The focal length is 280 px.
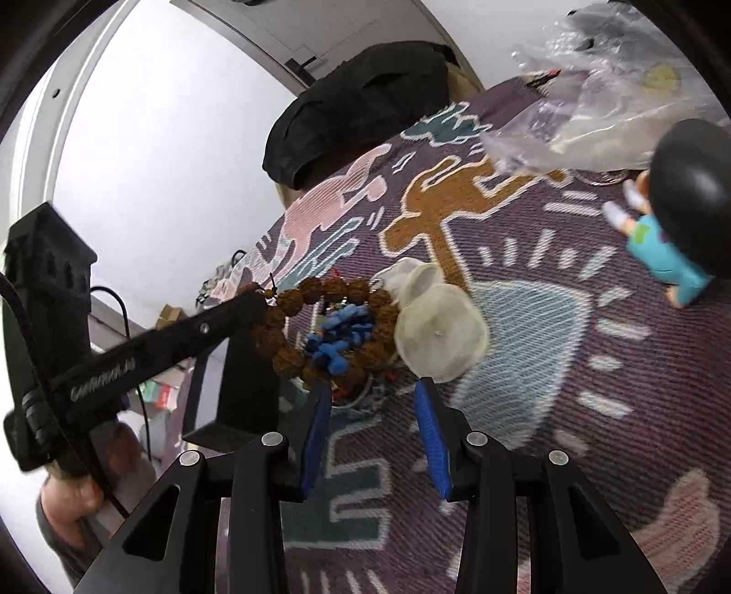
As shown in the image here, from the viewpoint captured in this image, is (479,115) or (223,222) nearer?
(479,115)

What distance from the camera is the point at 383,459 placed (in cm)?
15.1

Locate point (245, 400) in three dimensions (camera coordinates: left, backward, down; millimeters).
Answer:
(104, -211, 71)

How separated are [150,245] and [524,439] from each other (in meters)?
2.442

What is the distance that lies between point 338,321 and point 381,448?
8.5 centimetres

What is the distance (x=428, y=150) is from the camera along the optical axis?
293 millimetres

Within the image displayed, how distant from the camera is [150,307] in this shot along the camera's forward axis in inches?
84.21

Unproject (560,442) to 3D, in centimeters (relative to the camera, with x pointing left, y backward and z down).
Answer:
(-8.6, -9.6, 5.8)

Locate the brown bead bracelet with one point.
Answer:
(320, 328)

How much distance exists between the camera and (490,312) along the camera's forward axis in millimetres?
154

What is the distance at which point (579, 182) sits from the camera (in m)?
0.146

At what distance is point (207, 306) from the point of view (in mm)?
550

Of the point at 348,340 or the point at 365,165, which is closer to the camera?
the point at 348,340

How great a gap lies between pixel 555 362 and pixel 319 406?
0.366 ft

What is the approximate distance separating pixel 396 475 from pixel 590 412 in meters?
0.107

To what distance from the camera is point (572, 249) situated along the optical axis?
134mm

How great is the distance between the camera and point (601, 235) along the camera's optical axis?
12.3cm

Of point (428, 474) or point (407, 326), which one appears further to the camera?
point (407, 326)
